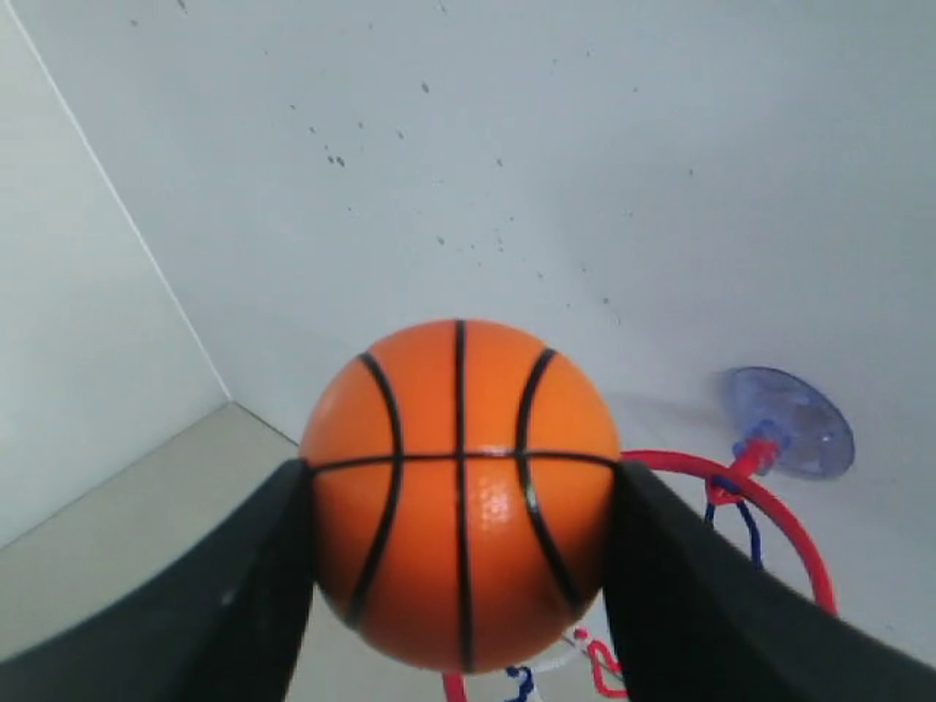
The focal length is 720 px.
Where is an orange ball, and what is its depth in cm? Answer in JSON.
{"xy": [459, 537], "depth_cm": 10.0}
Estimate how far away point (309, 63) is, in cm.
31.9
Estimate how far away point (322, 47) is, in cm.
30.3
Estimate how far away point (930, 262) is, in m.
0.161
